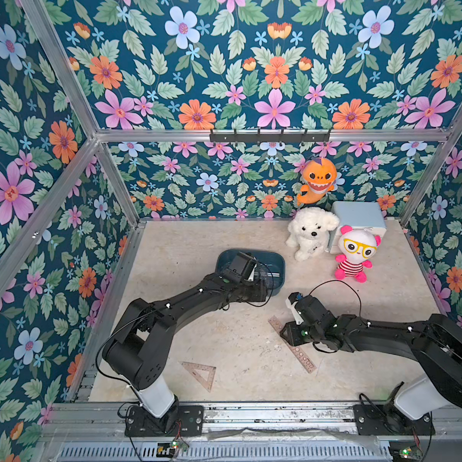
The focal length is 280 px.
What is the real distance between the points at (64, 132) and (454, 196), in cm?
126.5
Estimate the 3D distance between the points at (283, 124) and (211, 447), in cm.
96.6
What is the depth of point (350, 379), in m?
0.822
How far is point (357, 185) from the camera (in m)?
1.134
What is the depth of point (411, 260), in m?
1.112
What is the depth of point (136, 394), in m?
0.549
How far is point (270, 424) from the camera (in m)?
0.754
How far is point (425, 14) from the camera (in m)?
0.714
